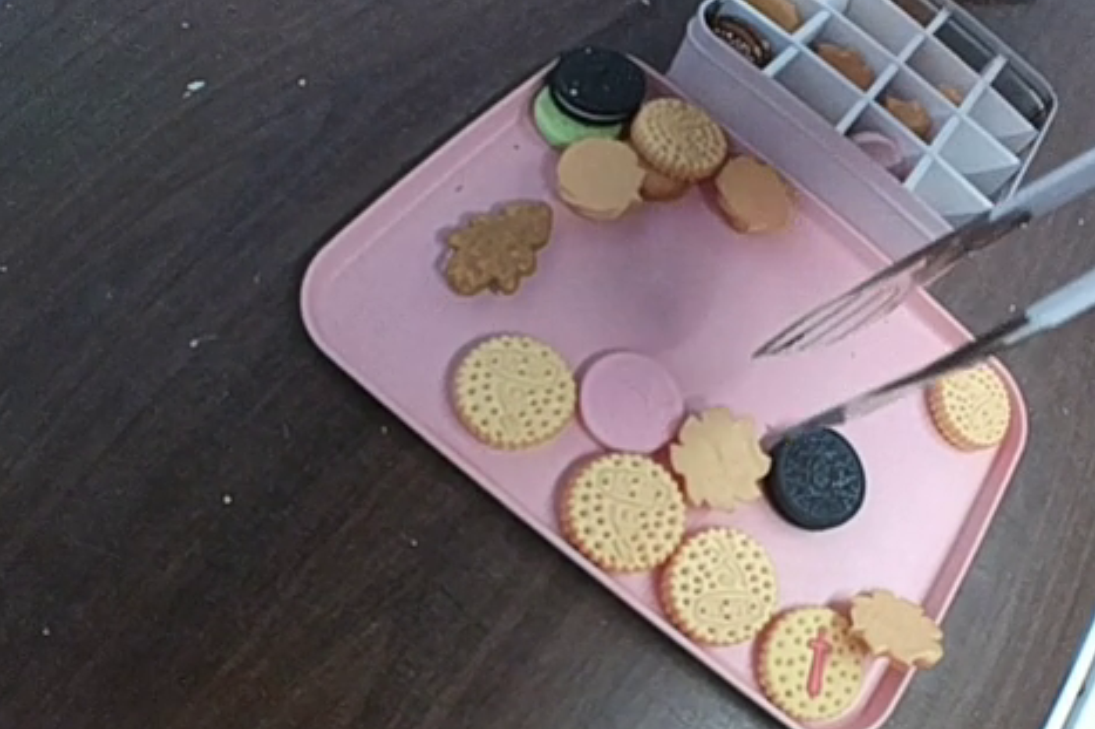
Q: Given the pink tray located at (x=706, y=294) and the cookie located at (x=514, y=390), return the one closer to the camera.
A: the cookie
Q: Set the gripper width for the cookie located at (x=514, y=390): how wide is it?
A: 4.9cm
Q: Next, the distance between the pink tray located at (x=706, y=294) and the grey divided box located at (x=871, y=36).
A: 21.6cm
